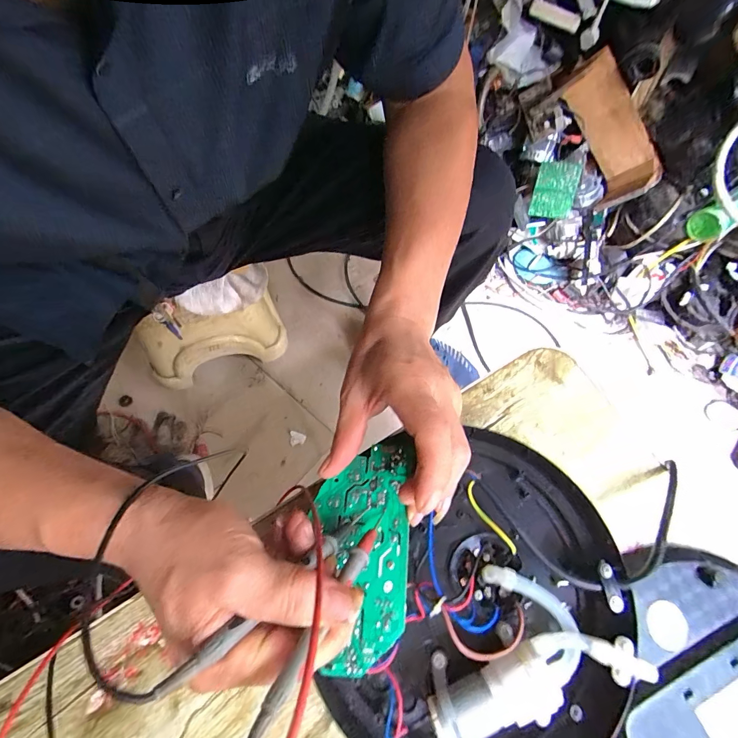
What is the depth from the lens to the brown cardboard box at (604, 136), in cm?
84.1
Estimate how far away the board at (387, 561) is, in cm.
26.3
